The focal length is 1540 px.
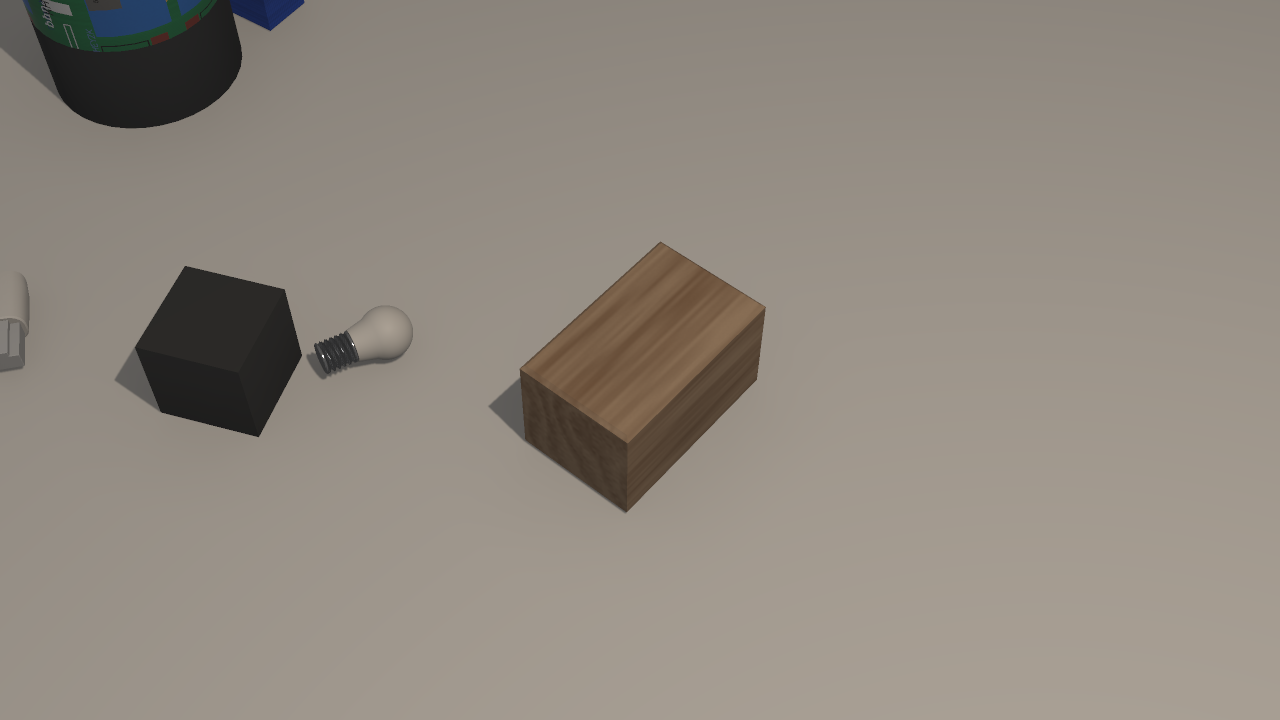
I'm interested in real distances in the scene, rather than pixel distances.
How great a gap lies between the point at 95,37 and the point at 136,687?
252 millimetres

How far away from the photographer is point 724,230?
58.8cm

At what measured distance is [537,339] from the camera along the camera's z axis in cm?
55.4

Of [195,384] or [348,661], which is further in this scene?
[195,384]

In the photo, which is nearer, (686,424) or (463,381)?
(686,424)

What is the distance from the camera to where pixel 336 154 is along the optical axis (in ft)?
2.000

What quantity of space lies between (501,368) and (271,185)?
0.129 metres

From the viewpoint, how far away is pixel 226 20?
2.025 ft

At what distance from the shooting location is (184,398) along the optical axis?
0.520 meters

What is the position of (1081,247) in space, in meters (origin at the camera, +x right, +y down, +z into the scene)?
(0.168, -0.043, 0.585)

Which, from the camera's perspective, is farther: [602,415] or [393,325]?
[393,325]

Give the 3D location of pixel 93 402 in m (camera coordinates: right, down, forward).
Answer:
(-0.190, 0.015, 0.535)

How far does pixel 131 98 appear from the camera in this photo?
0.604 meters

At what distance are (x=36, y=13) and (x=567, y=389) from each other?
0.872 ft

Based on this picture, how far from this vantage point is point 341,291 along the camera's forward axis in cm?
56.7

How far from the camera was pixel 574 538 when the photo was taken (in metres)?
0.504

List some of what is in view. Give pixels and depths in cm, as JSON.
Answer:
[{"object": "cube", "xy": [220, 350], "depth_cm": 50.3}, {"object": "block", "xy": [641, 374], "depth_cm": 49.1}]

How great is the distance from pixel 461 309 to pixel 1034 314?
0.210 m
